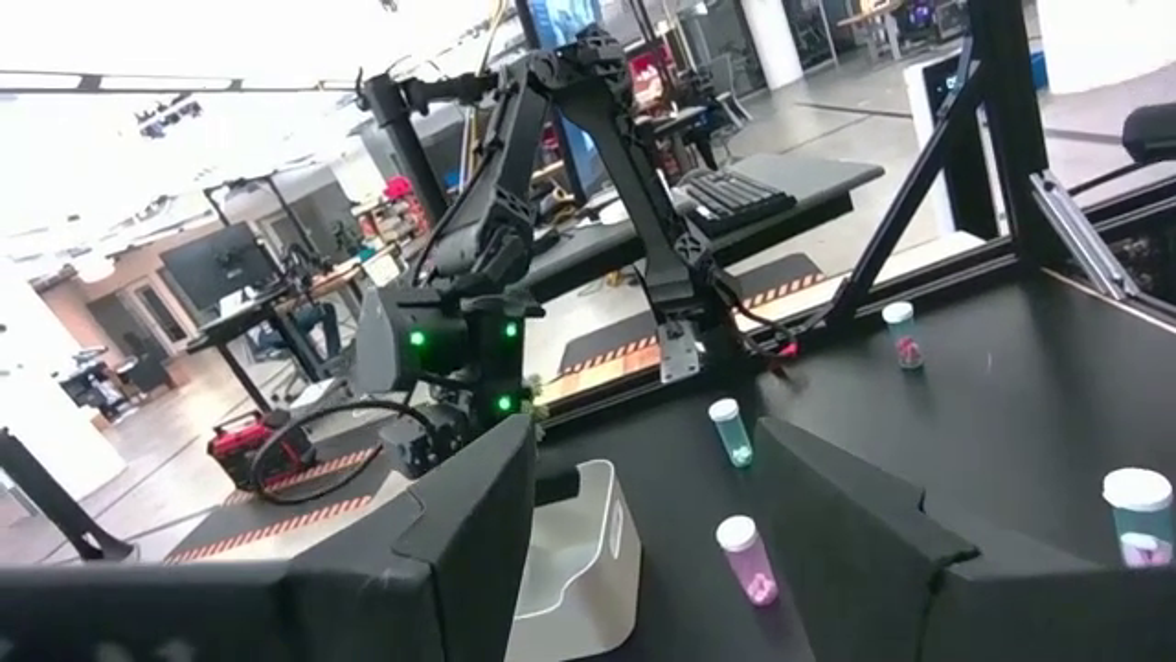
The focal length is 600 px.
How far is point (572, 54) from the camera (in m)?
0.543
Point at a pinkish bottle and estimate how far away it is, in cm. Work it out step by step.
Position in the image: (737, 534)
Edge pixels: (729, 520), (770, 602)
Apparent size = sqrt((770 - 729)^2 + (602 - 520)^2) = 92 px
True size ≈ 6.7 cm
Distance from the camera = focal length * true size / apparent size = 600 * 6.7 / 92 = 43.7 cm
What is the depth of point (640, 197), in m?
0.642
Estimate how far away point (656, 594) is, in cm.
46.6
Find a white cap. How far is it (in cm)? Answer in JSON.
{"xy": [1136, 490], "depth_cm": 30.4}
